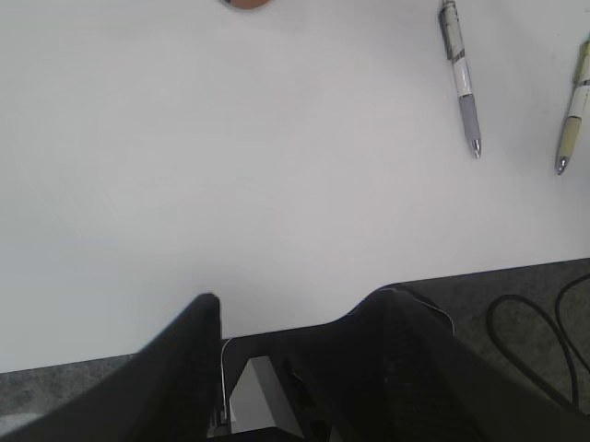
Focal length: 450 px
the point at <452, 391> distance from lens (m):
0.075
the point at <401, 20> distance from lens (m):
0.391
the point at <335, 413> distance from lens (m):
0.665
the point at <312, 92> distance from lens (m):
0.369
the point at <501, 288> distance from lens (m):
1.244
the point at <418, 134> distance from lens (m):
0.388
